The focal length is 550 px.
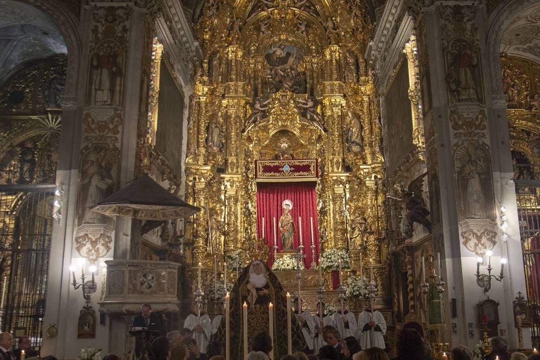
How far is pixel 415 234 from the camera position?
656 inches

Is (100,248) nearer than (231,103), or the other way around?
(100,248)

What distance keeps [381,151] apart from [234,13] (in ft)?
27.5

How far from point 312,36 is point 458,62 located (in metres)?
10.5

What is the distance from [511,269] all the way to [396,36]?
8696 mm

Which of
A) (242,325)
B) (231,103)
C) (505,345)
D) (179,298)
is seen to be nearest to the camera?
(505,345)

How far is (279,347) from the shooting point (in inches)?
330

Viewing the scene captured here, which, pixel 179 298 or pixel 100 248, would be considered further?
pixel 179 298

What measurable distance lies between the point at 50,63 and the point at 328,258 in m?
12.1

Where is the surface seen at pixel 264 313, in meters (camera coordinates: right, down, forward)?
(-0.08, 2.12, 8.73)

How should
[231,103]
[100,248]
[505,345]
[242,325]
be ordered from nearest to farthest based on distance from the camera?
[505,345], [242,325], [100,248], [231,103]

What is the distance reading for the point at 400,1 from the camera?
1714 cm

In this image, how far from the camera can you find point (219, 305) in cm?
1789

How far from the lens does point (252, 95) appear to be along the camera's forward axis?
2272cm

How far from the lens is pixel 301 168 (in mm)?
21372

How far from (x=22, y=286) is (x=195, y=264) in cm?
559

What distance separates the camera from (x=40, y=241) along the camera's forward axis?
1906 centimetres

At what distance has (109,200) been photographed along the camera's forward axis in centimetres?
1164

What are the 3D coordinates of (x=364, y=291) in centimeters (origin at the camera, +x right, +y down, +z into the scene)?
(302, 356, 1751)

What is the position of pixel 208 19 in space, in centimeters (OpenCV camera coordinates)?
(-247, -648, 2230)

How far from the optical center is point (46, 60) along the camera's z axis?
65.8 feet

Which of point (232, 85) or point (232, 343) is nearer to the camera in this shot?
point (232, 343)

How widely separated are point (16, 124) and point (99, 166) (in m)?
8.21
